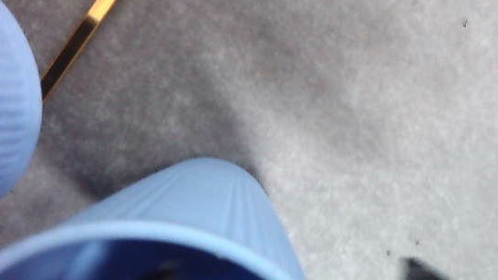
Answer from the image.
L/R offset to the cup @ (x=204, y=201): left: 2.1 cm
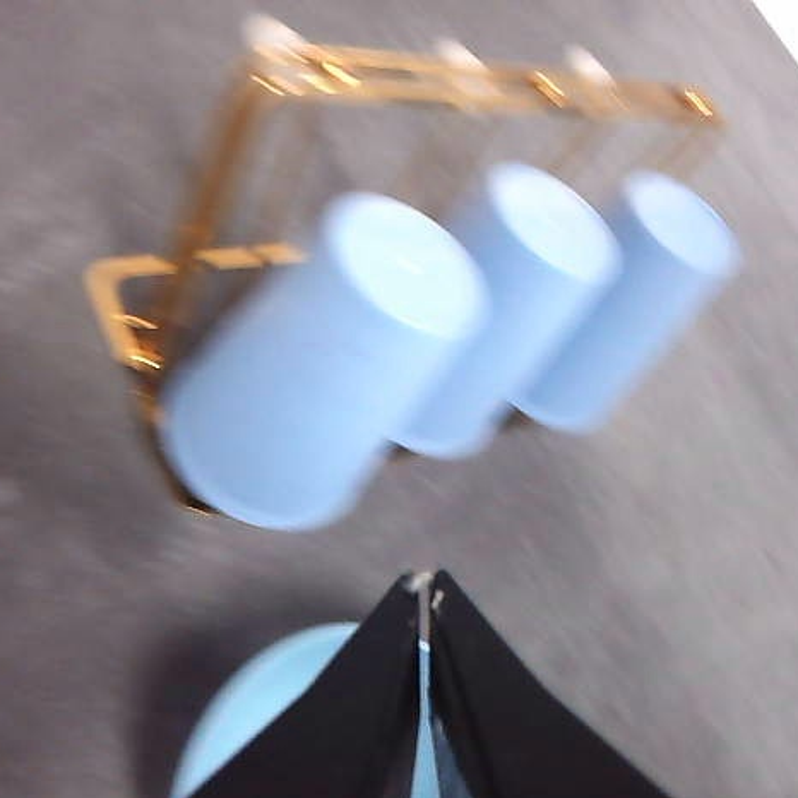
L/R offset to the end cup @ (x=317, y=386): left: 3.5 cm
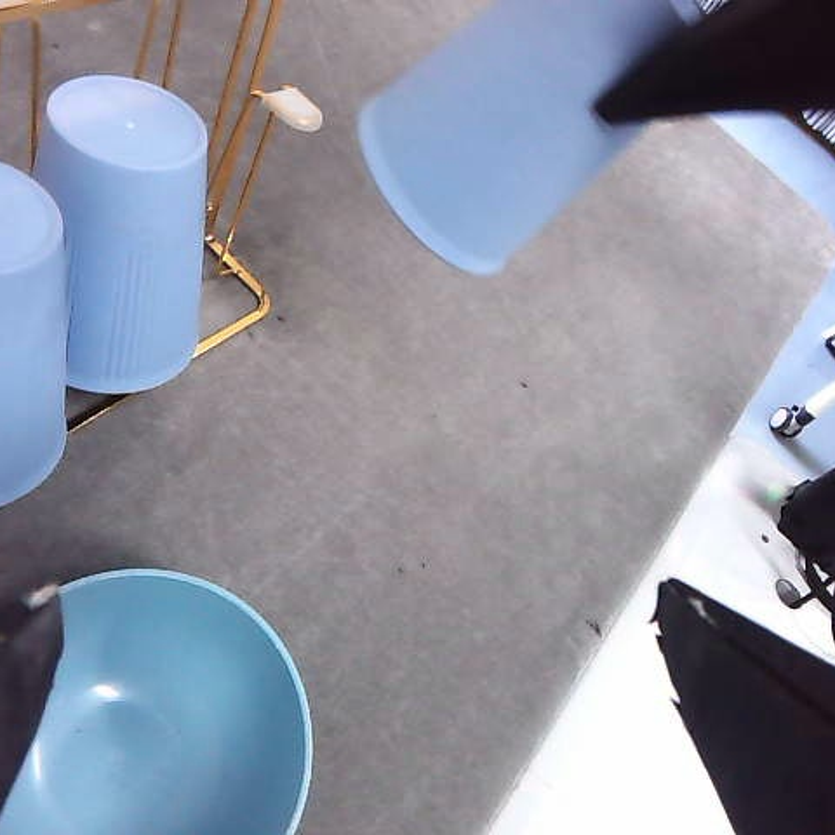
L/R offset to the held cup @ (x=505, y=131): right: 2.7 cm
